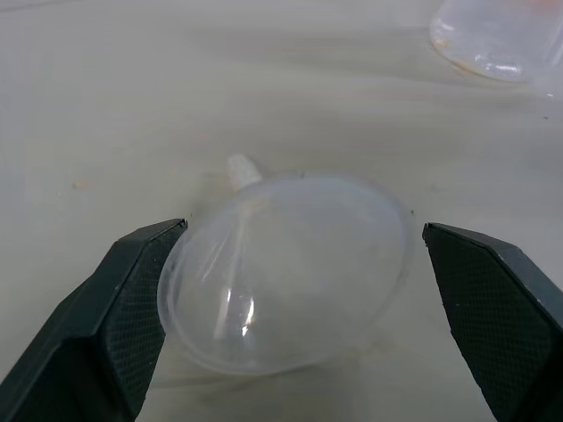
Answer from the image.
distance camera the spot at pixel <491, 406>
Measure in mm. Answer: 69 mm
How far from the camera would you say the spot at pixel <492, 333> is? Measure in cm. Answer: 7.0 cm
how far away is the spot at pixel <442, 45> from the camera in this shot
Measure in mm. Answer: 222 mm
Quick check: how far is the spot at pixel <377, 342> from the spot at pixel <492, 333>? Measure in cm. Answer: 3.8 cm
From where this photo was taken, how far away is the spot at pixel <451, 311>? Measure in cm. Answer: 8.6 cm
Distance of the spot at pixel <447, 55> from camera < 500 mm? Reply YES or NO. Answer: YES
